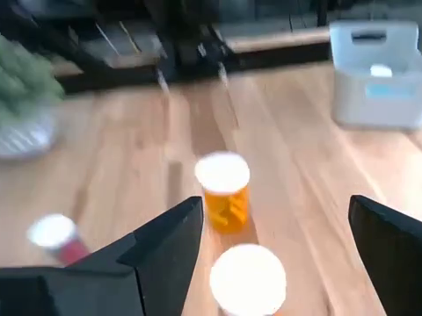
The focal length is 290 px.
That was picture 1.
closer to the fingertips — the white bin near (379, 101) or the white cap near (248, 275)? white cap
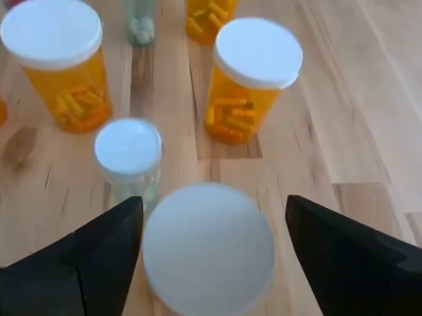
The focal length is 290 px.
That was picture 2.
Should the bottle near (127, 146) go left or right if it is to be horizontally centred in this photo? right
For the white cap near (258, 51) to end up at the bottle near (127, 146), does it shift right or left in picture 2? left
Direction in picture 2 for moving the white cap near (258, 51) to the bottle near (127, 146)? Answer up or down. down
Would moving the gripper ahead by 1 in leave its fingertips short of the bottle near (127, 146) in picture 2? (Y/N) N
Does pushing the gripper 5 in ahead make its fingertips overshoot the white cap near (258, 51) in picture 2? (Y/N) Y
